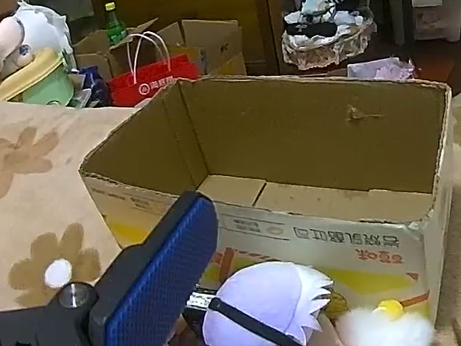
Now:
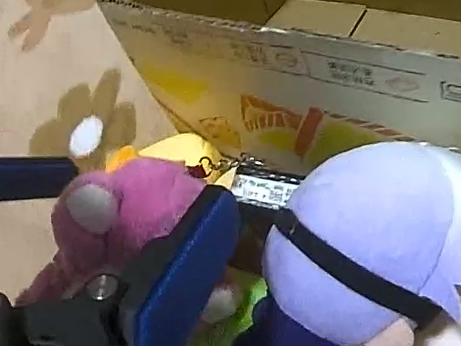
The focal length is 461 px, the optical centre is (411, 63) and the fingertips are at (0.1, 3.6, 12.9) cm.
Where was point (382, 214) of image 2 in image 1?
[264, 293]
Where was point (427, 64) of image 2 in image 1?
[285, 218]
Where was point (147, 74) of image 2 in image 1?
[114, 228]
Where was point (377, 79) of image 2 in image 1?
[261, 228]
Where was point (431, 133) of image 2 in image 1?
[296, 258]
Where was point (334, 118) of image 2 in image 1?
[241, 253]
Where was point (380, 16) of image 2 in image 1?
[275, 187]
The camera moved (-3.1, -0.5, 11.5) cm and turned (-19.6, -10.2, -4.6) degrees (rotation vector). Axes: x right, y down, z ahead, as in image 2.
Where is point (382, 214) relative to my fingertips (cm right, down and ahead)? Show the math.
Match in image 1: (264, 293)
Lens distortion: too large to triangulate
Estimated depth ≈ 11.2 cm
Right of the camera = (x − centre x) × depth ÷ focal length = (382 − 411) × 11.2 ÷ 461 = -0.7 cm
Down from the camera = (y − centre y) × depth ÷ focal length = (214 − 63) × 11.2 ÷ 461 = 3.7 cm
From the fingertips = (right, down, depth) − fingertips = (-0.7, 3.7, 11.2) − (0.1, 3.6, 12.9) = (-0.8, 0.1, -1.7) cm
Between the fingers? yes
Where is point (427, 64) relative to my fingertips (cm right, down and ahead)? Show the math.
Match in image 1: (285, 218)
Lens distortion: too large to triangulate
Estimated depth ≈ 13.2 cm
Right of the camera = (x − centre x) × depth ÷ focal length = (427 − 411) × 13.2 ÷ 461 = 0.5 cm
Down from the camera = (y − centre y) × depth ÷ focal length = (64 − 63) × 13.2 ÷ 461 = 0.0 cm
From the fingertips = (right, down, depth) − fingertips = (0.5, 0.0, 13.2) − (0.1, 3.6, 12.9) = (0.4, -3.6, 0.3) cm
Between the fingers? no
